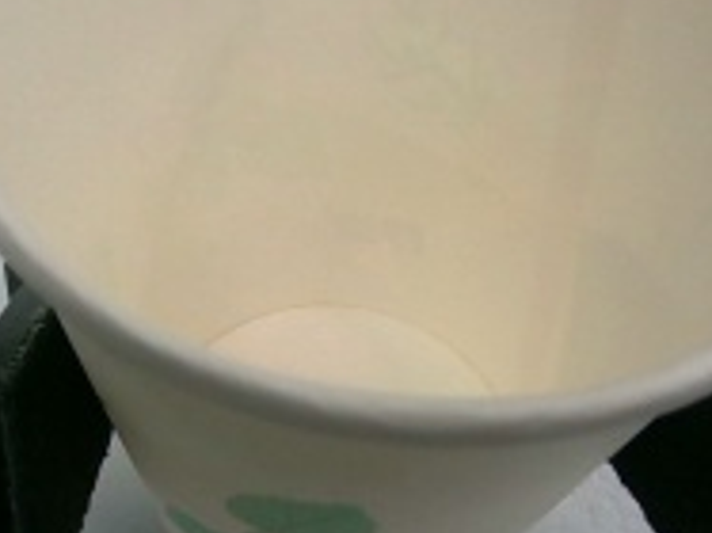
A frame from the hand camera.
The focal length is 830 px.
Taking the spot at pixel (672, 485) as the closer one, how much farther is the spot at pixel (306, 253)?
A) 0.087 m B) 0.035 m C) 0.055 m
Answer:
B
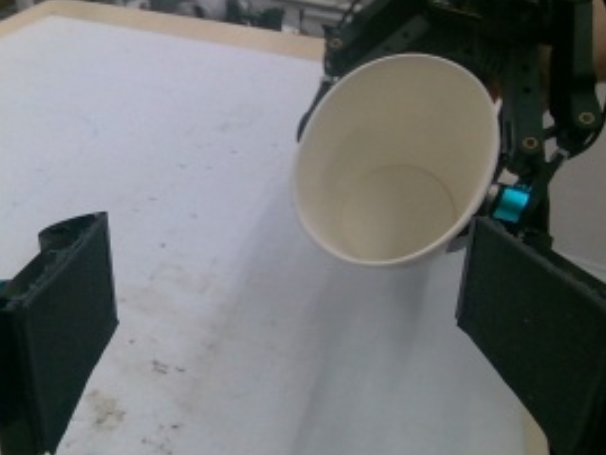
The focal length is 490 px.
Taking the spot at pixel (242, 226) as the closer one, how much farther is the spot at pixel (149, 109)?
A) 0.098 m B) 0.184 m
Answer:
A
